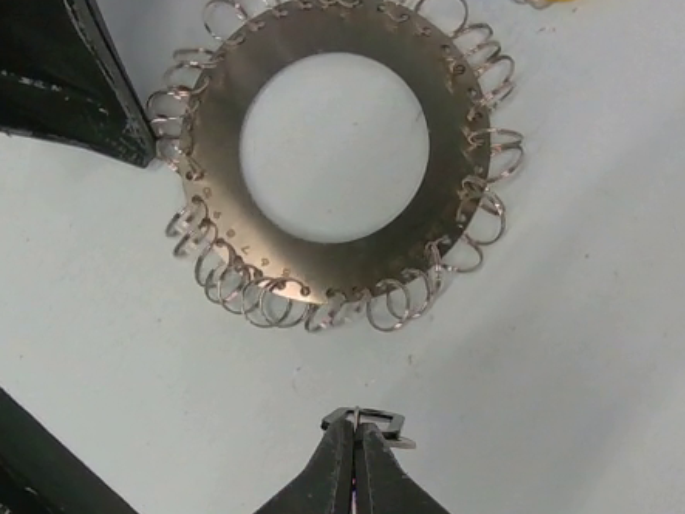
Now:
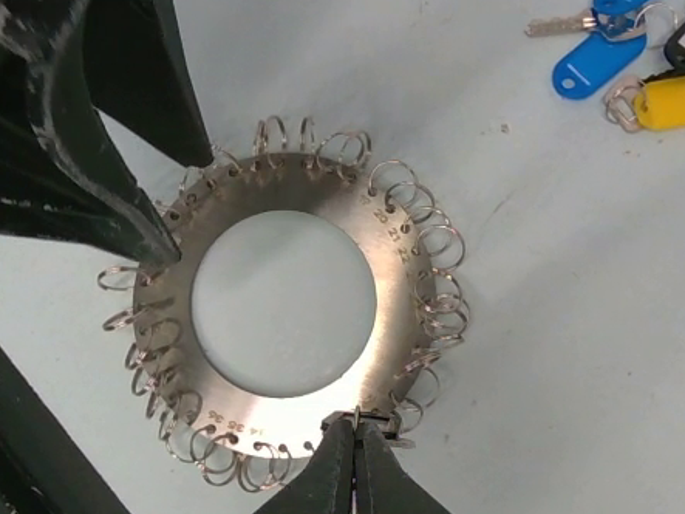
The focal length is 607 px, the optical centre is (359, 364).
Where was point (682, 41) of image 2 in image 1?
out of view
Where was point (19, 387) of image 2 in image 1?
out of view
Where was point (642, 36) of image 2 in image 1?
out of view
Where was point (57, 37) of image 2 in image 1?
moved
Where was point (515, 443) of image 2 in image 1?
[482, 357]
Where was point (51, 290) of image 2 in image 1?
[7, 294]
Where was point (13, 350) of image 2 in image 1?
out of view
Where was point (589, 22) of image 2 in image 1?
out of view
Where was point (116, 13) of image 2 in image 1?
out of view
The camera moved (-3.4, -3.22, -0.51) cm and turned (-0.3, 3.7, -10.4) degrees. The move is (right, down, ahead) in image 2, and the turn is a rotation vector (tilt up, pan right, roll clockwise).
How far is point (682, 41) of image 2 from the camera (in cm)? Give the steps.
In image 1: out of view, so can't triangulate
Depth by eye ≈ 26.5 cm
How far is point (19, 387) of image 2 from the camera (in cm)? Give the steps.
In image 1: out of view, so can't triangulate
Depth by eye ≈ 28.7 cm
